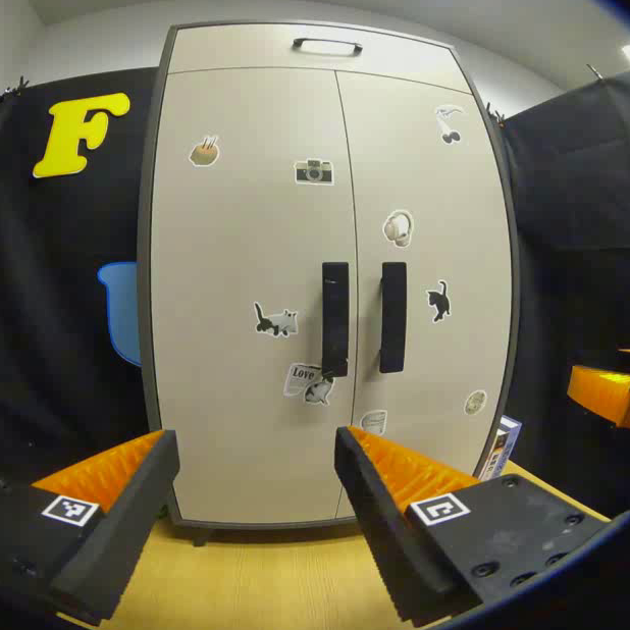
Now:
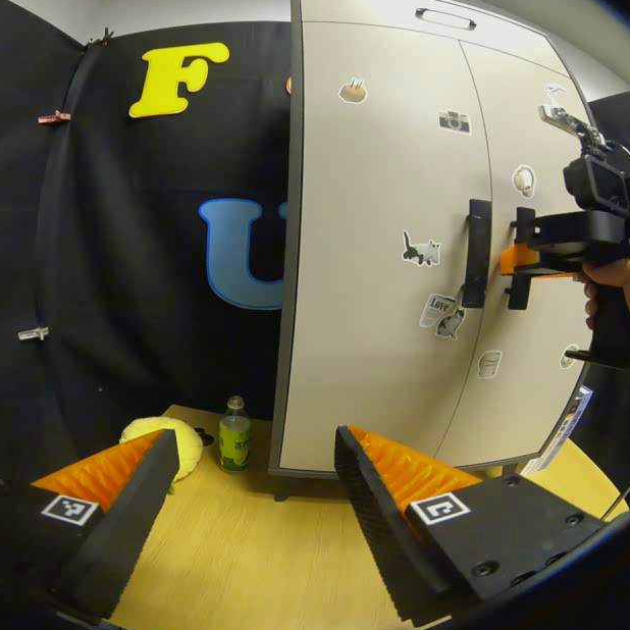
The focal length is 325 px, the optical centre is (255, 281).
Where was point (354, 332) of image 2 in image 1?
[217, 403]
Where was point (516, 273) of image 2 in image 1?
[385, 335]
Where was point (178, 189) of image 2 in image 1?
[80, 252]
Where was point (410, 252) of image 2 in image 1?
[263, 324]
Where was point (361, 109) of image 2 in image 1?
[210, 172]
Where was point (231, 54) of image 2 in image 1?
[132, 106]
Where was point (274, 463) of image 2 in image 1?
[180, 517]
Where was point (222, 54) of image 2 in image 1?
[123, 106]
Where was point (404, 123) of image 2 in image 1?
[255, 182]
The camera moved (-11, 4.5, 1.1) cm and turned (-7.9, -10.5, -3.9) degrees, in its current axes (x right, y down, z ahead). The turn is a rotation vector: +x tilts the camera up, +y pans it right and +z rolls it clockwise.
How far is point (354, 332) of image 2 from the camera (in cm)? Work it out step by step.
In image 1: (217, 403)
Lens distortion: too large to triangulate
Estimated depth: about 39.3 cm
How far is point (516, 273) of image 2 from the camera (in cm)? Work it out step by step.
In image 1: (385, 335)
Lens distortion: too large to triangulate
Estimated depth: about 29.6 cm
